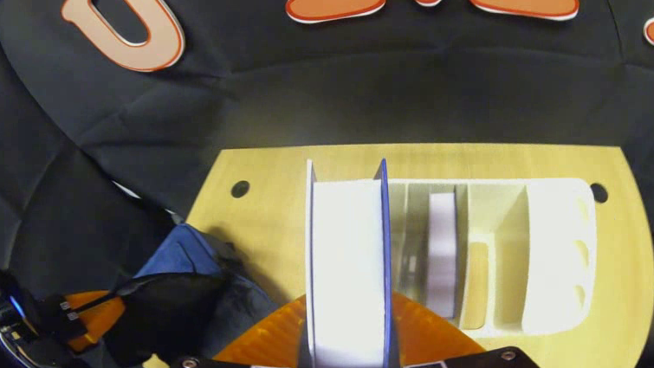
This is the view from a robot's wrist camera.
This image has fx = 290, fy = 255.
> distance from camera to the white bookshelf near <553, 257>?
Around 0.245 m
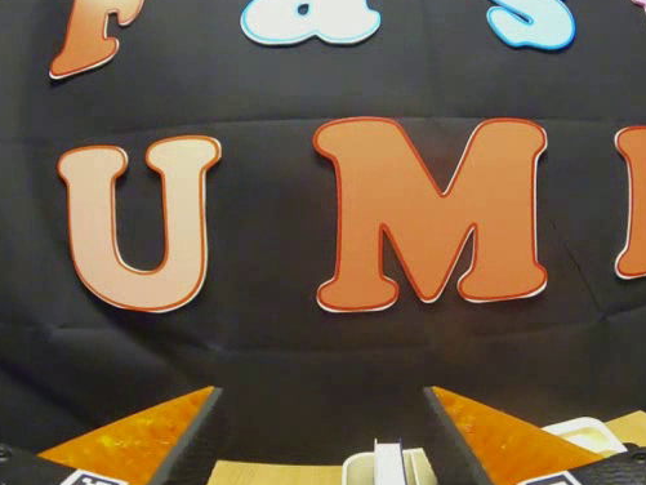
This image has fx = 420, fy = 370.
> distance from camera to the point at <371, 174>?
Around 0.596 m
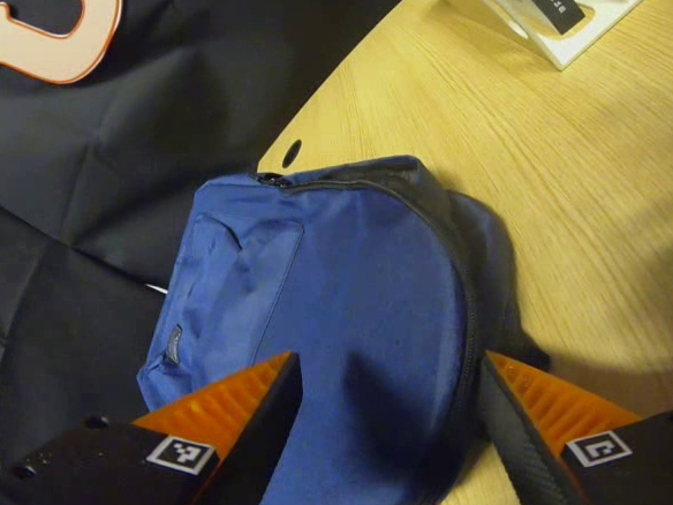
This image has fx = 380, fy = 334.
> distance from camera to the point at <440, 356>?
Around 0.135 m
